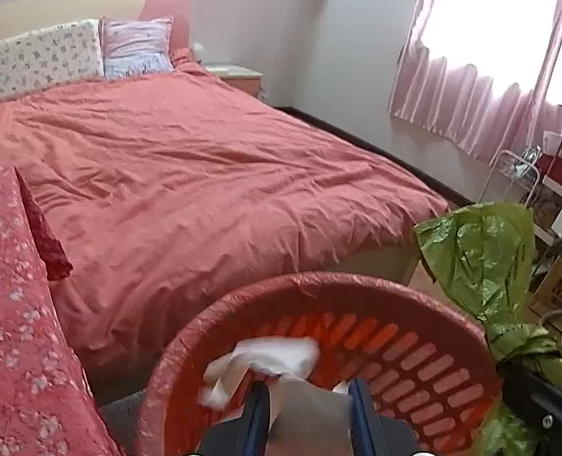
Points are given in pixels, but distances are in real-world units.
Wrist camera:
The point at (447, 369) is how far from the point at (555, 150)? Answer: approximately 1.65 meters
Out of the point at (555, 150) and the point at (99, 372), which one is the farther away? Answer: the point at (555, 150)
How much deeper does the point at (143, 60) sit in the image than the point at (545, 286)? Answer: approximately 0.52 meters
Is the point at (468, 382) or is the point at (424, 158) the farther one from the camera? Answer: the point at (424, 158)
